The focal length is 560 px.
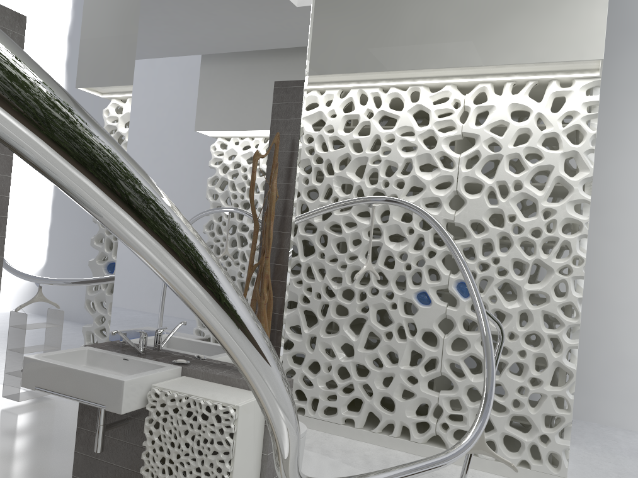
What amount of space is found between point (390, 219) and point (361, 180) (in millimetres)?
460

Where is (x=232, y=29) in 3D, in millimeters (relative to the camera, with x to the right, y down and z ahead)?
(-452, -1089, 2905)

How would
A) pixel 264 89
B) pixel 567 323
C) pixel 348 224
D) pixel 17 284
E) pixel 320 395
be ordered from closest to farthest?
1. pixel 264 89
2. pixel 567 323
3. pixel 320 395
4. pixel 348 224
5. pixel 17 284

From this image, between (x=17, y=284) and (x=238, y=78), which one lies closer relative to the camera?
(x=238, y=78)

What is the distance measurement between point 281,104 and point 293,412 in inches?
80.2

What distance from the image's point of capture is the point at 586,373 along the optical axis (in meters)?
6.17

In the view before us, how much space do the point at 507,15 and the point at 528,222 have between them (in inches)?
61.4

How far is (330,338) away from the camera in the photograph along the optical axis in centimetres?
502

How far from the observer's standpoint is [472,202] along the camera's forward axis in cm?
455

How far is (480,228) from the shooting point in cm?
562

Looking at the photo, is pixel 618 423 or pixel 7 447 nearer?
pixel 7 447

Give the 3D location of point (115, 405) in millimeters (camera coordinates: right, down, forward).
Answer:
(-889, 728, 2438)

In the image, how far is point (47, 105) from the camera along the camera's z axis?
15.3 inches

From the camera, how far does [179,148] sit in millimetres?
3011

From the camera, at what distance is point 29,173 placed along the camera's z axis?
10.1 meters

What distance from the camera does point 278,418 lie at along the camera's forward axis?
945 mm

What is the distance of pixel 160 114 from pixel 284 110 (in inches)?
30.8

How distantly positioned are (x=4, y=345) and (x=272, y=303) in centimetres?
606

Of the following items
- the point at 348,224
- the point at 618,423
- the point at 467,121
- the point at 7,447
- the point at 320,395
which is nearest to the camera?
the point at 7,447

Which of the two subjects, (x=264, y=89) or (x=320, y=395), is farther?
(x=320, y=395)

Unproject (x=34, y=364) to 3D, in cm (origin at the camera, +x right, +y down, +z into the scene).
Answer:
(-136, 60, 266)

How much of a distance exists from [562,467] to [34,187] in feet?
31.1

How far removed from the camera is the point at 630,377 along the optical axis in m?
5.99
